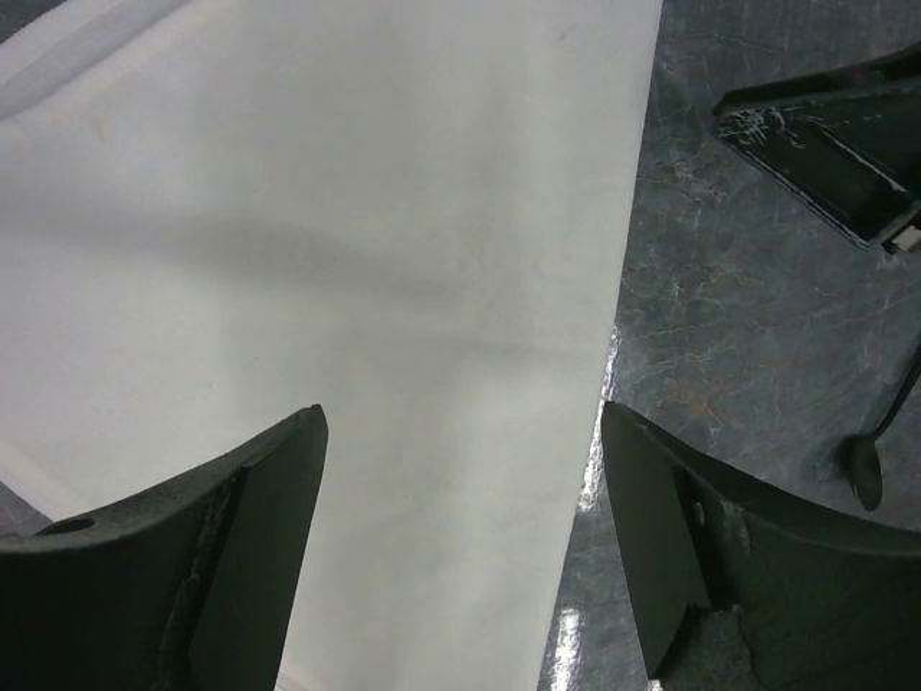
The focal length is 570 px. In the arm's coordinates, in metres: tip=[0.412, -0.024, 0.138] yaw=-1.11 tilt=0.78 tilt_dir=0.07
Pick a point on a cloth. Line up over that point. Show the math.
Cloth: at (353, 208)
Spot straight below the gripper: (369, 345)
Error right in the image ≈ -0.006 m
Error up in the image ≈ 0.062 m
Image right, in the arm's axes = (cos(yaw), sin(yaw)) = (cos(-1.11), sin(-1.11)) = (0.445, -0.896)
Image up, in the arm's axes = (-sin(yaw), cos(yaw)) = (0.896, 0.445)
Move = error right · image right + error up · image up = -0.006 · (0.445, -0.896) + 0.062 · (0.896, 0.445) = (0.053, 0.033) m
Goal = tip + move = (0.412, -0.024) + (0.053, 0.033) = (0.465, 0.009) m
Length of the move = √(0.053² + 0.033²) = 0.062 m
Lined up before the move (within 0.02 m)? 0.062 ≥ 0.02, so no
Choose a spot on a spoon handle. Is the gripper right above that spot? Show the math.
Spoon handle: at (900, 396)
Spot straight below the gripper: (369, 345)
Error right in the image ≈ 0.400 m
Error up in the image ≈ -0.064 m
Image right, in the arm's axes = (cos(yaw), sin(yaw)) = (cos(-1.11), sin(-1.11)) = (0.445, -0.896)
Image up, in the arm's axes = (-sin(yaw), cos(yaw)) = (0.896, 0.445)
Move = error right · image right + error up · image up = 0.400 · (0.445, -0.896) + (-0.064) · (0.896, 0.445) = (0.121, -0.387) m
Goal = tip + move = (0.412, -0.024) + (0.121, -0.387) = (0.533, -0.411) m
Length of the move = √(0.121² + (-0.387)²) = 0.405 m
Lined up (within 0.02 m)? 0.405 ≥ 0.02, so no
